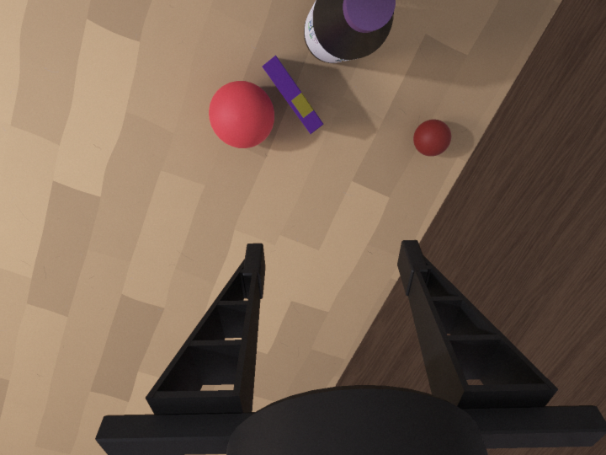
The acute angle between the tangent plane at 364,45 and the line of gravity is 25 deg.
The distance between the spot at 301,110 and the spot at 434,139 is 146 mm.
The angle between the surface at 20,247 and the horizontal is 0 deg.
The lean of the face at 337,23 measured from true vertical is 25 deg.
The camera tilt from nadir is 22 deg.
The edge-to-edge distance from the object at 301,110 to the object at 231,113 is 12 mm.
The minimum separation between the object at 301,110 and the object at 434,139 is 106 mm.
